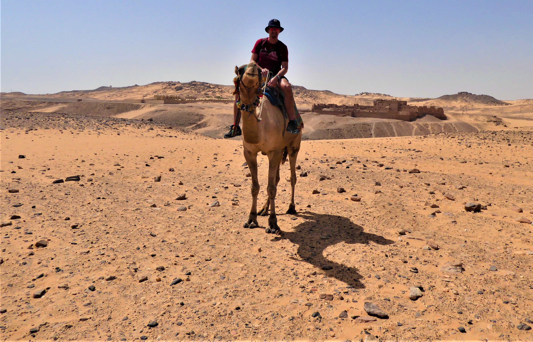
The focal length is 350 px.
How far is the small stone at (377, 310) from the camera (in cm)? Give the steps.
Endpoints: (364, 305), (388, 318)
Real span ≈ 29.7 cm
Apparent span = √((388 - 364)² + (318 - 305)²) = 27 px
Distance from the camera = focal length · real span / apparent span = 350 · 29.7 / 27 = 385.0 cm
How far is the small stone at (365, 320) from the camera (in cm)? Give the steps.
Endpoints: (354, 320), (376, 318)
Real span ≈ 23.8 cm
Apparent span = √((376 - 354)² + (320 - 318)²) = 22 px
Distance from the camera = focal length · real span / apparent span = 350 · 23.8 / 22 = 378.6 cm
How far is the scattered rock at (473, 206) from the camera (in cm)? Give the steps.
Endpoints: (464, 206), (481, 208)
Real span ≈ 33.7 cm
Apparent span = √((481 - 464)² + (208 - 206)²) = 17 px
Distance from the camera = focal length · real span / apparent span = 350 · 33.7 / 17 = 693.8 cm
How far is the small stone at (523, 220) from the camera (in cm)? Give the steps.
Endpoints: (515, 219), (531, 222)
Real span ≈ 30.0 cm
Apparent span = √((531 - 515)² + (222 - 219)²) = 16 px
Distance from the camera = focal length · real span / apparent span = 350 · 30.0 / 16 = 656.2 cm
